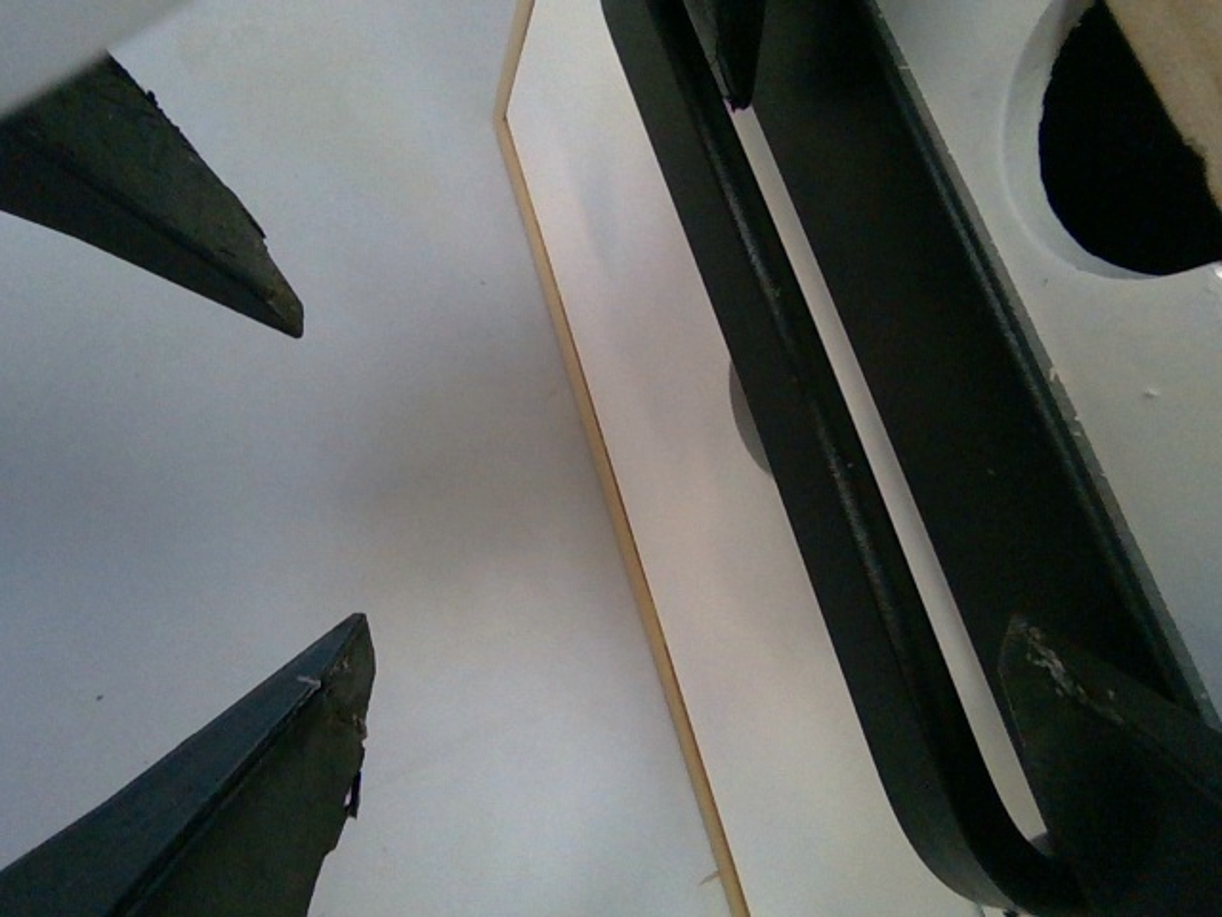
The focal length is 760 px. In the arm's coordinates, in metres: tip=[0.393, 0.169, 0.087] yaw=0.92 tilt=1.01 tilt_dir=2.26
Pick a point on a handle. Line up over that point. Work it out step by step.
Handle: at (842, 478)
Going straight down, the gripper lands at: (468, 739)
Error right in the image ≈ 0.013 m
Error up in the image ≈ 0.015 m
Image right, in the arm's axes = (cos(yaw), sin(yaw)) = (cos(0.92), sin(0.92)) = (0.606, 0.796)
Image up, in the arm's axes = (-sin(yaw), cos(yaw)) = (-0.796, 0.606)
Move = error right × image right + error up × image up = 0.013 × (0.606, 0.796) + 0.015 × (-0.796, 0.606) = (-0.004, 0.019) m
New position = tip + move = (0.393, 0.169) + (-0.004, 0.019) = (0.389, 0.188) m
Distance to move = √((-0.004)² + 0.019²) = 0.019 m
Lined up to begin with (within 0.02 m)? 0.019 < 0.02, so yes
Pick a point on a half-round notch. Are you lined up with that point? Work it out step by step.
Half-round notch: at (1144, 136)
Going straight down, the gripper lands at: (468, 739)
Error right in the image ≈ 0.037 m
Error up in the image ≈ 0.050 m
Image right, in the arm's axes = (cos(yaw), sin(yaw)) = (cos(0.92), sin(0.92)) = (0.606, 0.796)
Image up, in the arm's axes = (-sin(yaw), cos(yaw)) = (-0.796, 0.606)
Move = error right × image right + error up × image up = 0.037 × (0.606, 0.796) + 0.050 × (-0.796, 0.606) = (-0.017, 0.060) m
New position = tip + move = (0.393, 0.169) + (-0.017, 0.060) = (0.376, 0.229) m
Distance to move = √((-0.017)² + 0.060²) = 0.062 m
Lined up (within 0.02 m)? 0.062 ≥ 0.02, so no
